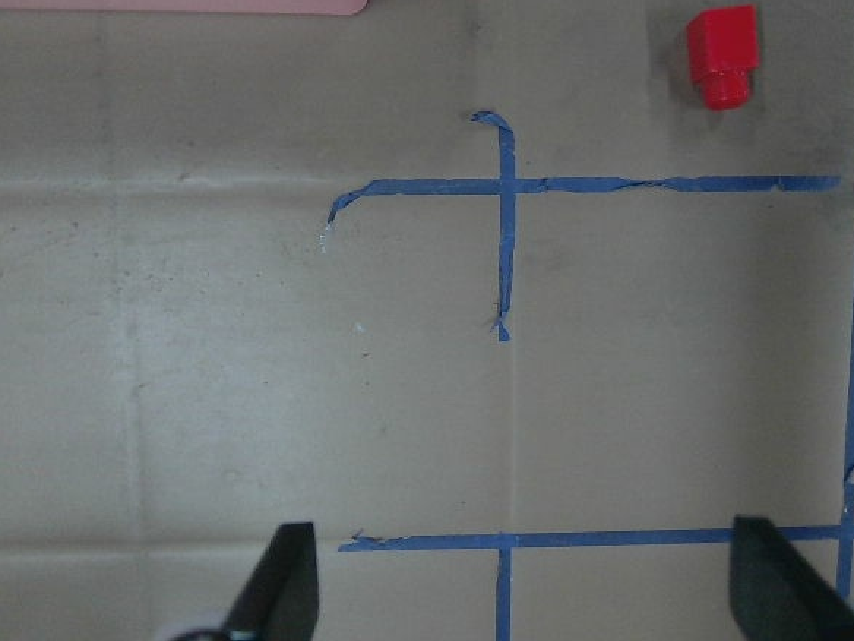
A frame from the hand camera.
What translation, sideways and vertical only, points the jaws at the small red plastic brick? (Unit: mm)
Answer: Adjust 138 mm to the right and 182 mm up.
Approach-axis distance from fingertips to the small red plastic brick, please. (Unit: mm)
Answer: Looks like 267 mm.
